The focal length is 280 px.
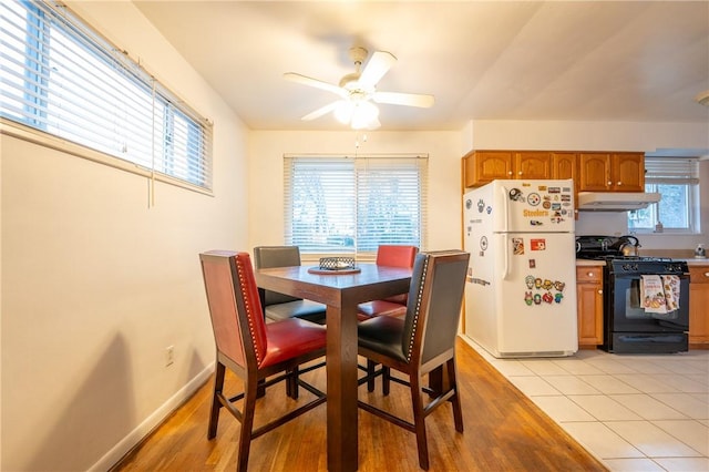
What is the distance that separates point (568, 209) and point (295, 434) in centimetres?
290

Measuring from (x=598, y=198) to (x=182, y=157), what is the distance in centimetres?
392

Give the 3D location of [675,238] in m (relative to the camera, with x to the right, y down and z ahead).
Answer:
(3.96, 0.03, 3.44)

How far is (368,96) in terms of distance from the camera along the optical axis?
1.79 meters

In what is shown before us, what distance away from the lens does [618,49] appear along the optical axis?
1.88m

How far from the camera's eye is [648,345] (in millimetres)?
2654

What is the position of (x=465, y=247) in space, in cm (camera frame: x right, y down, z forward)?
(130, 14, 324)

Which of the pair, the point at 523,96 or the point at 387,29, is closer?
the point at 387,29

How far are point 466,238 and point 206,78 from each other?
9.76ft

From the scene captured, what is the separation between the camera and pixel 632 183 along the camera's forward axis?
123 inches

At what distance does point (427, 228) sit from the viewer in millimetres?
3385

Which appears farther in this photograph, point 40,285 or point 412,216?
point 412,216

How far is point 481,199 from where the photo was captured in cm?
284

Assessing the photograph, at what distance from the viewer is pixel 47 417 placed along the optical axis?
3.52ft

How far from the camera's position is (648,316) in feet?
8.73

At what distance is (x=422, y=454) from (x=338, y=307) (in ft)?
2.66

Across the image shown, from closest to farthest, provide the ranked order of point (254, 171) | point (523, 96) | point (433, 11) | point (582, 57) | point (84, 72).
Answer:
point (84, 72) < point (433, 11) < point (582, 57) < point (523, 96) < point (254, 171)

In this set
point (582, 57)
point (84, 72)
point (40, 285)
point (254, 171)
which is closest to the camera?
point (40, 285)

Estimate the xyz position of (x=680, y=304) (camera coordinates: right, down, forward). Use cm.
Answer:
(312, 65, 266)

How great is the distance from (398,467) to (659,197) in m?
3.68

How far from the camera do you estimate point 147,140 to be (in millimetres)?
1648

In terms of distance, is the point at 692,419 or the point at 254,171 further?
the point at 254,171

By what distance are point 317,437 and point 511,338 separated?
6.36 feet
